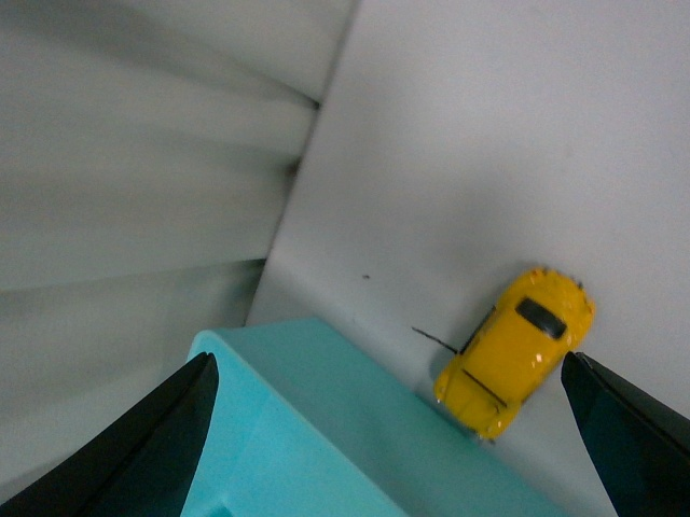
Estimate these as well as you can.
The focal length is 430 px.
<question>Relative to the camera, is the table at (485, 129) nearer than the yellow beetle toy at (515, 350)?
A) No
B) Yes</question>
<answer>A) No</answer>
<question>Looking at this photo, is the spot at (313, 288) or the turquoise bin at (323, 431) farther from where the picture was taken?
A) the turquoise bin at (323, 431)
B) the spot at (313, 288)</question>
<answer>B) the spot at (313, 288)</answer>
<question>I want to know how far the spot at (77, 210) is from the turquoise bin at (323, 431).
A) 60.6 centimeters
B) 30.5 centimeters
C) 15.4 centimeters</question>
<answer>C) 15.4 centimeters</answer>
